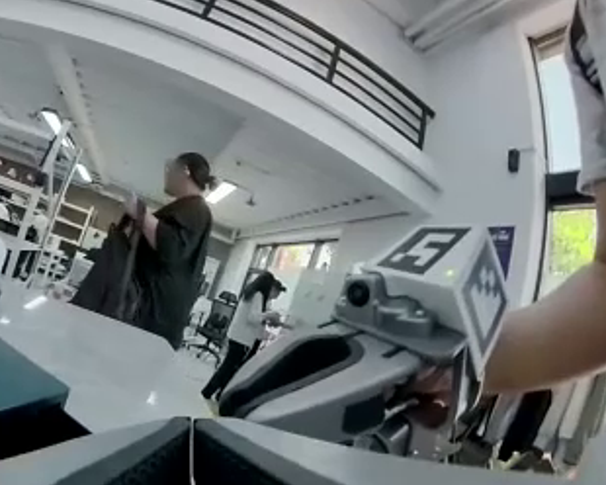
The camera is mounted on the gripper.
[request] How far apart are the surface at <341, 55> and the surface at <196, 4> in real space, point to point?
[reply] 5 feet
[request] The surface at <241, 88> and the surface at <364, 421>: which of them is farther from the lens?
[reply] the surface at <241, 88>
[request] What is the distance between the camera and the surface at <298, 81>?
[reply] 8 feet
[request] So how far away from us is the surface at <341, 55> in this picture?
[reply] 10 feet
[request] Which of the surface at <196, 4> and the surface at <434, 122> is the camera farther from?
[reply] the surface at <434, 122>
